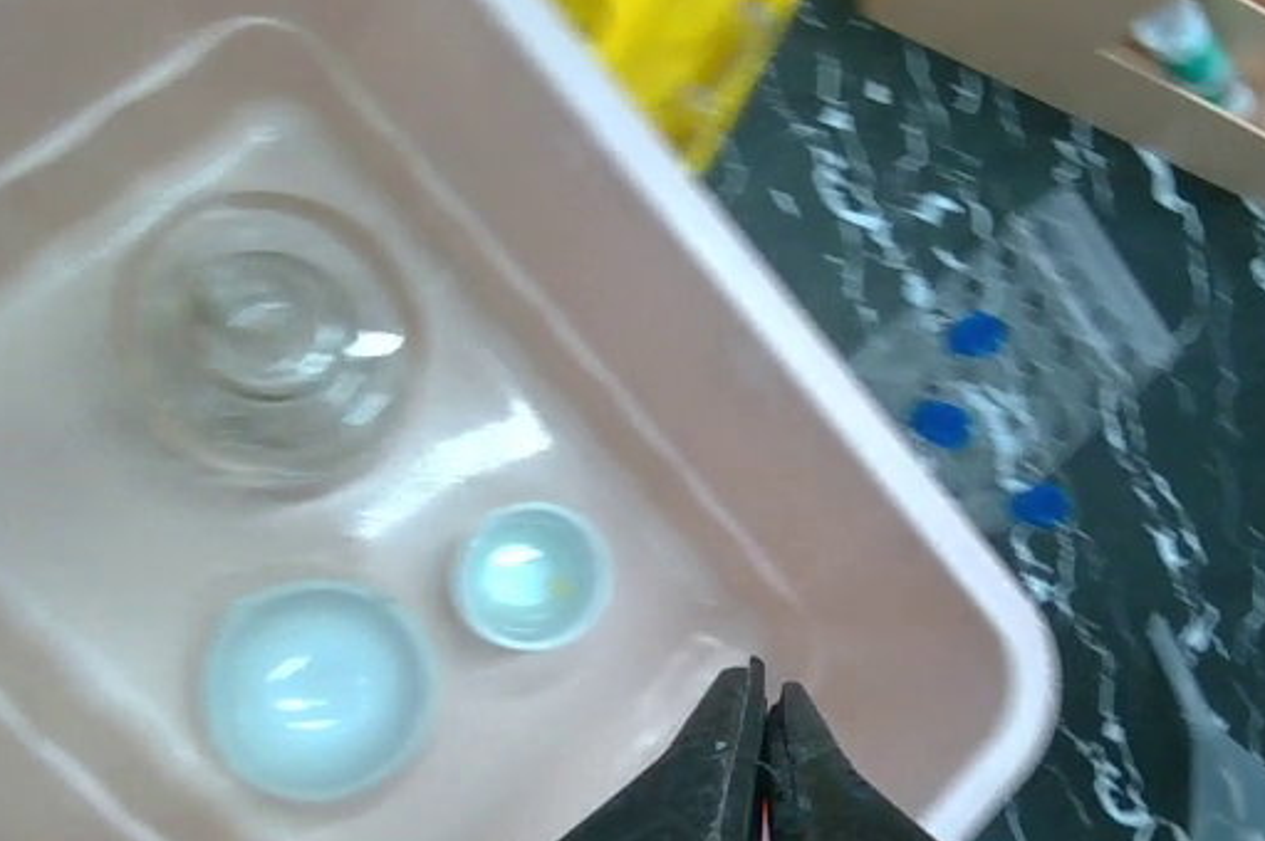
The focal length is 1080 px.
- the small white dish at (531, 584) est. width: 5cm.
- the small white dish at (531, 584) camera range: 33cm.
